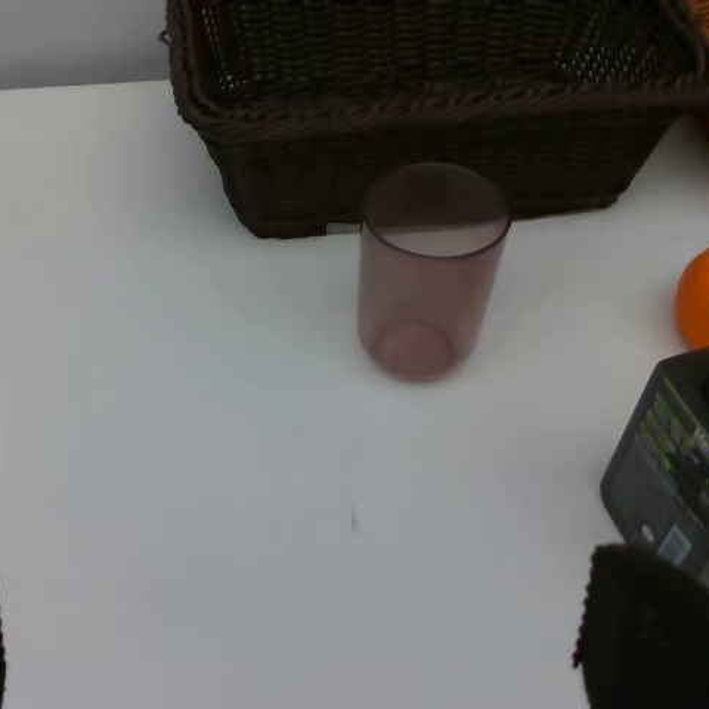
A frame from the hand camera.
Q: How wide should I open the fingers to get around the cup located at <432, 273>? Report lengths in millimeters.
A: 65 millimeters
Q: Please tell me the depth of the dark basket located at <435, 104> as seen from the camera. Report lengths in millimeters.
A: 471 millimeters
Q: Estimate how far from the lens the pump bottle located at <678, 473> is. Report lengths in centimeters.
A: 36 centimeters
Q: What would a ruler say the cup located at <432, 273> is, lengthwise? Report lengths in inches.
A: 4 inches
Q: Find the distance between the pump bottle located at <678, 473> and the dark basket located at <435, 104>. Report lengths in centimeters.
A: 22 centimeters
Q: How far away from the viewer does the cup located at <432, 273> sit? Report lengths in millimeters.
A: 408 millimeters
